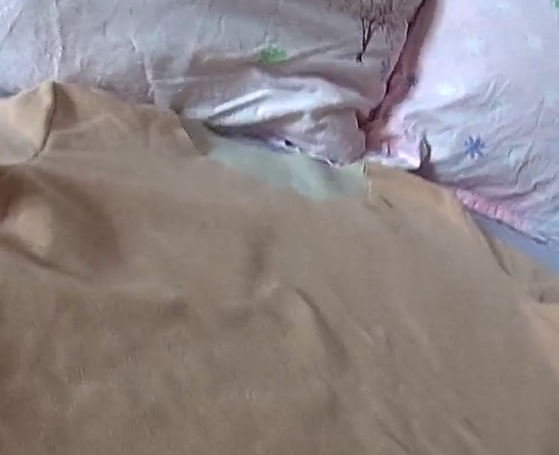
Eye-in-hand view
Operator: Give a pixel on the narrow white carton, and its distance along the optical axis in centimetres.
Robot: The camera can't see the narrow white carton from here.
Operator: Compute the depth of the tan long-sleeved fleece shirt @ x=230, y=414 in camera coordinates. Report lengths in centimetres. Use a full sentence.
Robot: The tan long-sleeved fleece shirt @ x=230, y=414 sits 18 cm from the camera.
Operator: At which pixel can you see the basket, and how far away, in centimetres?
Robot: I don't see any basket in this image.
